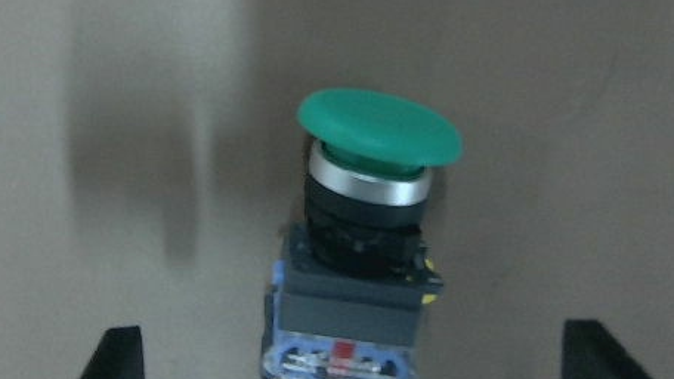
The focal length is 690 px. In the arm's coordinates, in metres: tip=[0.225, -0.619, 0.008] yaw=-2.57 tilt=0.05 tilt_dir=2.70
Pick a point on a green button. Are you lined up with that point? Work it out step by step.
Green button: pixel (367, 246)
Spot straight below the gripper: (346, 333)
Gap right in the image ≈ 0.005 m
Gap up in the image ≈ 0.021 m
Image right, in the arm's axes = (cos(yaw), sin(yaw)) = (cos(-2.57), sin(-2.57)) = (-0.841, -0.541)
Image up, in the arm's axes = (-sin(yaw), cos(yaw)) = (0.541, -0.841)
Move = gap right · image right + gap up · image up = 0.005 · (-0.841, -0.541) + 0.021 · (0.541, -0.841) = (0.007, -0.020) m
Goal = tip + move = (0.225, -0.619) + (0.007, -0.020) = (0.232, -0.639) m
Distance to move = √(0.007² + (-0.020)²) = 0.021 m
Lined up (within 0.02 m)? 0.021 ≥ 0.02, so no
